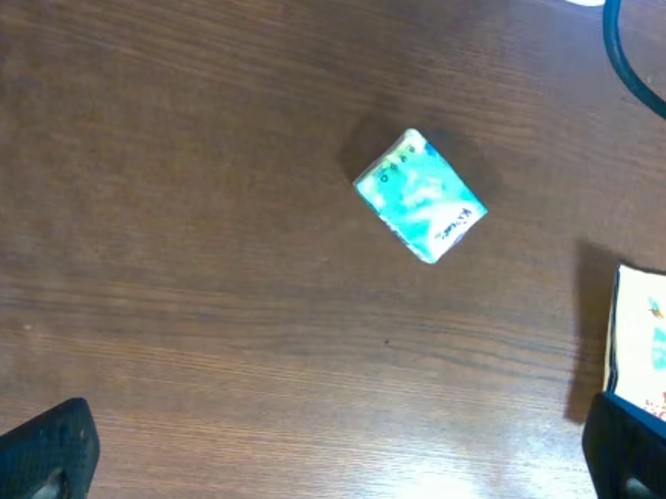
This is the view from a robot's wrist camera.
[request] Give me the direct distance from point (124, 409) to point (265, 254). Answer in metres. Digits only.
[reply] 0.134
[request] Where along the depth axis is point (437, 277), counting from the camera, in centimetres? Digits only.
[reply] 35.8
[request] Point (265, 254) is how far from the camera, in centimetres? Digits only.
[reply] 33.2
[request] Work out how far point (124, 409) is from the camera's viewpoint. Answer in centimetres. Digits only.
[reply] 32.2
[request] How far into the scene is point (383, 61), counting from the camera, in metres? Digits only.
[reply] 0.338
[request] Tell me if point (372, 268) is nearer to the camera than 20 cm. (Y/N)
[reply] N
